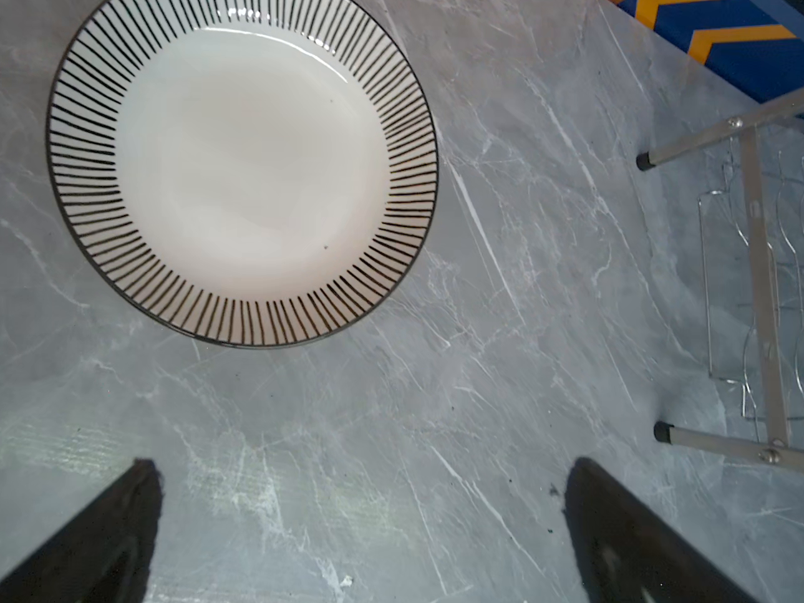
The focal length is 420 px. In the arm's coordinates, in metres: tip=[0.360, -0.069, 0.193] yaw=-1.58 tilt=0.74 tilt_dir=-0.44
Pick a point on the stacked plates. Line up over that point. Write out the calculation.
Stacked plates: at (242, 149)
Spot straight below the gripper: (265, 388)
Offset right in the image ≈ -0.020 m
Offset up in the image ≈ 0.140 m
Image right, in the arm's axes = (cos(yaw), sin(yaw)) = (cos(-1.58), sin(-1.58)) = (-0.009, -1.000)
Image up, in the arm's axes = (-sin(yaw), cos(yaw)) = (1.000, -0.009)
Move = offset right × image right + offset up × image up = -0.020 × (-0.009, -1.000) + 0.140 × (1.000, -0.009) = (0.140, 0.019) m
Target = tip + move = (0.360, -0.069) + (0.140, 0.019) = (0.500, -0.050) m
Distance to move = √(0.140² + 0.019²) = 0.141 m
Lined up before moving (within 0.02 m)? 0.141 ≥ 0.02, so no
